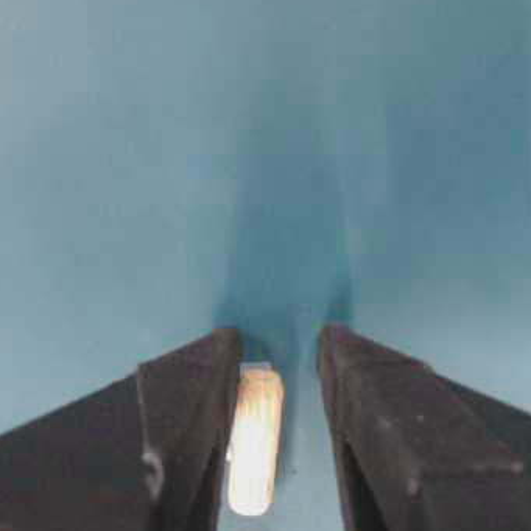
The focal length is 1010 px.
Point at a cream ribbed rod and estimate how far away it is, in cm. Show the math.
Position in the image: (254, 438)
Edge pixels: (244, 514), (267, 361)
Size in the image = √((267 − 244)² + (514 − 361)²) = 155 px
True size ≈ 2.4 cm
Distance = focal length × true size / size in the image = 1010 × 2.4 / 155 = 15.6 cm
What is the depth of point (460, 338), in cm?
16.5
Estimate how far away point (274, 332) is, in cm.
16.1
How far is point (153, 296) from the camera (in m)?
0.162
